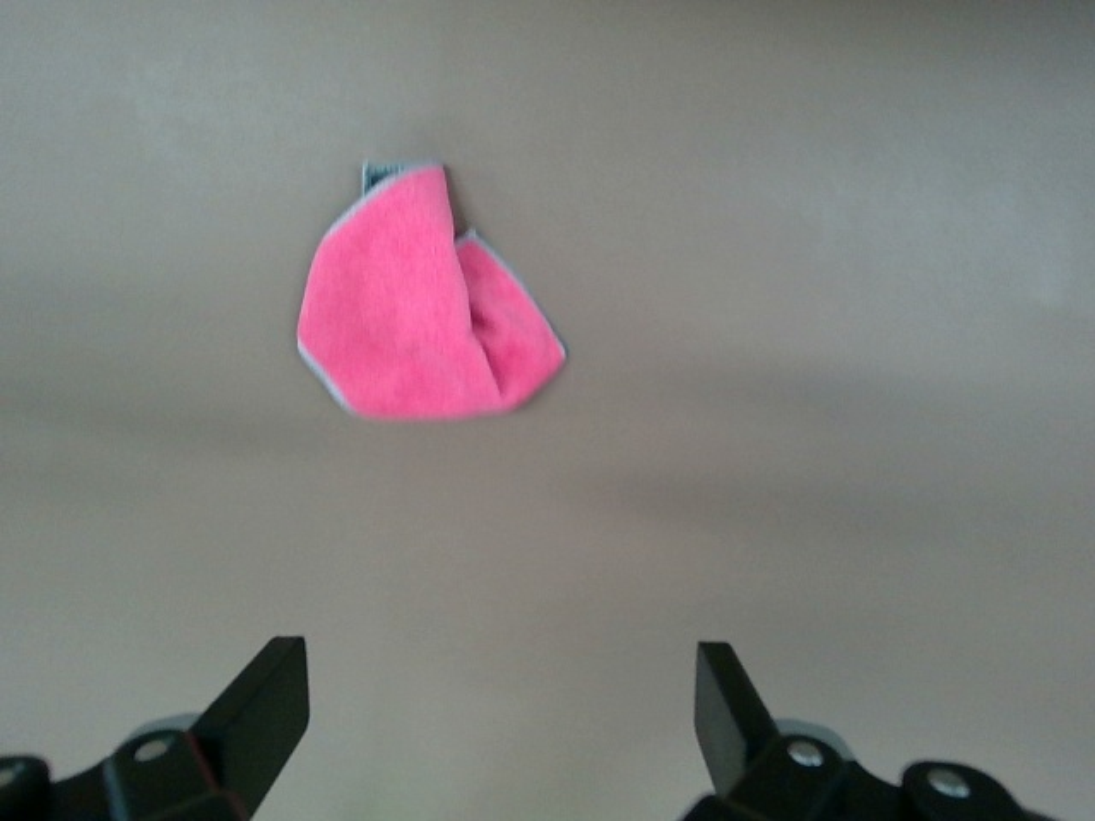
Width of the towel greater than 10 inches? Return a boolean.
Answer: false
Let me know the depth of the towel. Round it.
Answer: 18 inches
